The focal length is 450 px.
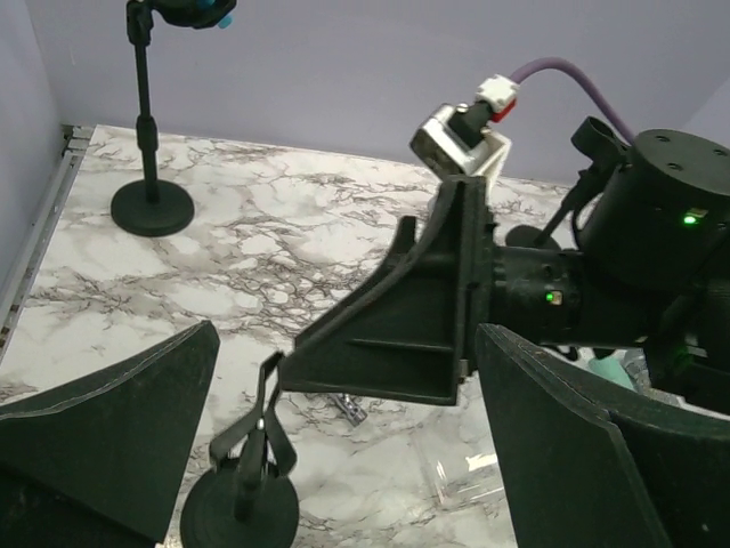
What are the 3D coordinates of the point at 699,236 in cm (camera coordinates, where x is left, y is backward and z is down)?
(-15.0, -19.9, -1.9)

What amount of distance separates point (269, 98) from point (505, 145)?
616 millimetres

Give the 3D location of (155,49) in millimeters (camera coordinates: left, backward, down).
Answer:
(324, -675, -350)

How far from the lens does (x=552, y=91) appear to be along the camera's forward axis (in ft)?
2.747

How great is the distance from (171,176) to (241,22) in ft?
0.839

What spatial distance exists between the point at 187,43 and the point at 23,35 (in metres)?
0.207

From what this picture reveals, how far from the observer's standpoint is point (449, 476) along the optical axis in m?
0.510

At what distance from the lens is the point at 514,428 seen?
111mm

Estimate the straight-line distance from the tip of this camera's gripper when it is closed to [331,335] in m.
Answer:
0.057

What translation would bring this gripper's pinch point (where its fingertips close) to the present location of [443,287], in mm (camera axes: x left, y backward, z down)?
(-40, -53, -15)

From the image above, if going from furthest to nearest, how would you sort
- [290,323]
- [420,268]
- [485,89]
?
[290,323] → [485,89] → [420,268]

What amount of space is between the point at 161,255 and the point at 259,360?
8.10 inches

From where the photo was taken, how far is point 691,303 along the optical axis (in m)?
0.229

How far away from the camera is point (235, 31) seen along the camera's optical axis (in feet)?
2.206

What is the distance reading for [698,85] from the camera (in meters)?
0.876

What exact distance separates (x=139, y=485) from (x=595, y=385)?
0.330 feet

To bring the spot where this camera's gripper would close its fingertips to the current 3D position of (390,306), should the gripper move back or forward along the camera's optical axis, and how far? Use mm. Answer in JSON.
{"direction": "forward", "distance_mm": 55}

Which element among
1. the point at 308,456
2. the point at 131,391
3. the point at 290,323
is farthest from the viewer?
the point at 290,323

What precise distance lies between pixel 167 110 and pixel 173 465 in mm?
773

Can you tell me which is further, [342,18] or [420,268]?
[342,18]

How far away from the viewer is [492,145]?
0.828 feet

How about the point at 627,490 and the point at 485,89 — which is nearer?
the point at 627,490

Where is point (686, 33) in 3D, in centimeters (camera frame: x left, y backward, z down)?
(-56.6, -78.7, -43.7)

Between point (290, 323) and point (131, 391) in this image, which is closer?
point (131, 391)

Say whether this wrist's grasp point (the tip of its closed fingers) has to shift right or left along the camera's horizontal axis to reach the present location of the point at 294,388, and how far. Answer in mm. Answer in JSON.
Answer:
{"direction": "left", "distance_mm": 27}

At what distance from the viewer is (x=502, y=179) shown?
37.84 inches

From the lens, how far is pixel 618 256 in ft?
0.722
